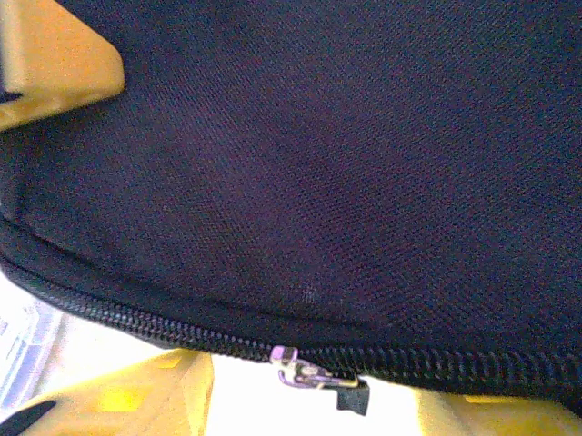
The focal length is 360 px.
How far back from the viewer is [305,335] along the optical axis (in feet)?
0.273

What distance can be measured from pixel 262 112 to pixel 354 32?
0.132 feet

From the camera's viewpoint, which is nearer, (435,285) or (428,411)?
(428,411)

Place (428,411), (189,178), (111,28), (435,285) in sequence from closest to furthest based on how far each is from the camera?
(428,411)
(435,285)
(189,178)
(111,28)

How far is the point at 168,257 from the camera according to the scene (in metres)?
0.101

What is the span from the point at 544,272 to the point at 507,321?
0.017 metres

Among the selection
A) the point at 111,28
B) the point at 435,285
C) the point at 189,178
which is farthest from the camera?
the point at 111,28

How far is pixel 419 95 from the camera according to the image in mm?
107

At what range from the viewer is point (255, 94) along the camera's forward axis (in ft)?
0.385

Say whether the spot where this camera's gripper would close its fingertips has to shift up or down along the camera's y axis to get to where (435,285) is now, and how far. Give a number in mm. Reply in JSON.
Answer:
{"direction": "up", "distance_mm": 20}

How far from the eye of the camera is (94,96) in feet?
0.380

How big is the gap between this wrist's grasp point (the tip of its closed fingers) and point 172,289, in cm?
3.9

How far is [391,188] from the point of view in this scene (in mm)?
99

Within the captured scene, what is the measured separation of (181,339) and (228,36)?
0.103 metres

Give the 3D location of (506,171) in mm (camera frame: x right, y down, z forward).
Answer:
(58, -13, 95)

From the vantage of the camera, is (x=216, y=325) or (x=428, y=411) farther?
(x=216, y=325)

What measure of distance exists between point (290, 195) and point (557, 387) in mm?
72

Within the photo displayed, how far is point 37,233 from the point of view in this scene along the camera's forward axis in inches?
4.40

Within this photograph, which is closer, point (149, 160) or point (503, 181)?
point (503, 181)

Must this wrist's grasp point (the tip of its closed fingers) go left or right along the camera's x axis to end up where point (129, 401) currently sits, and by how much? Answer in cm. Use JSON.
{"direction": "left", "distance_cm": 3.5}

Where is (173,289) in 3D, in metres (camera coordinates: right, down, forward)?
(-0.033, 0.019, 0.097)

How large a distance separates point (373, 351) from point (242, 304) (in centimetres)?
3.5

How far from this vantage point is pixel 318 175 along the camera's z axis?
10.4 centimetres

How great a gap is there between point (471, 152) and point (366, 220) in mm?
36

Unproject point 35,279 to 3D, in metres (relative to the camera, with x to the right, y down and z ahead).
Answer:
(-0.074, 0.017, 0.101)

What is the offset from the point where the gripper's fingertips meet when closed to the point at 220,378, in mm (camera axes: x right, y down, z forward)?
(-37, 40, 75)

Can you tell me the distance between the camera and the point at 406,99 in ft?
0.351
